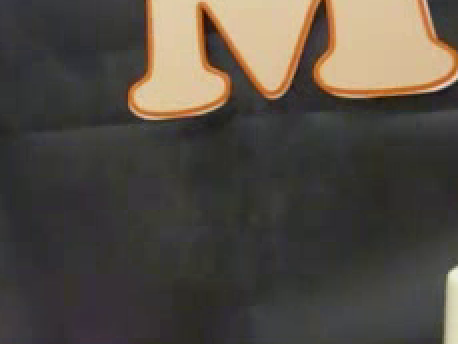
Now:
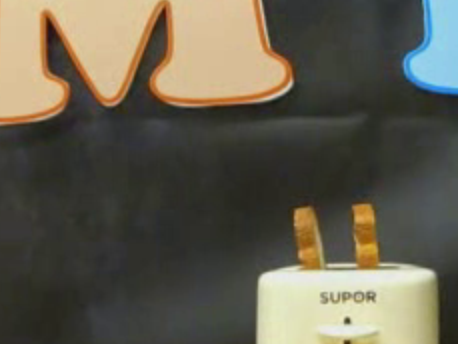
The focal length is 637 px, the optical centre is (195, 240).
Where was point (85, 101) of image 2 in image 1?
[246, 93]
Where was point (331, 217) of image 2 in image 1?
out of view
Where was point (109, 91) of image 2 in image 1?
[271, 83]
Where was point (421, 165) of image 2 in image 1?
out of view
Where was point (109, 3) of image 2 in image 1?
out of view
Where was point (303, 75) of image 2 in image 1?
out of view
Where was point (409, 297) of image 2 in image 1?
out of view
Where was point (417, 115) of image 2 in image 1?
out of view
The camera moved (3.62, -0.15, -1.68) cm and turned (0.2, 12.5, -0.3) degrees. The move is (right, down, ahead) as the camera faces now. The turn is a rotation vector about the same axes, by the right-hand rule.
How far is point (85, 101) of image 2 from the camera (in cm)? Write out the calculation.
Same point in image 1: (246, 93)
Lens distortion: too large to triangulate
Estimated depth ≈ 76.4 cm
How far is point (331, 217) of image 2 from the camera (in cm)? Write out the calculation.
Same point in image 1: out of view, so can't triangulate
Estimated depth ≈ 72.0 cm
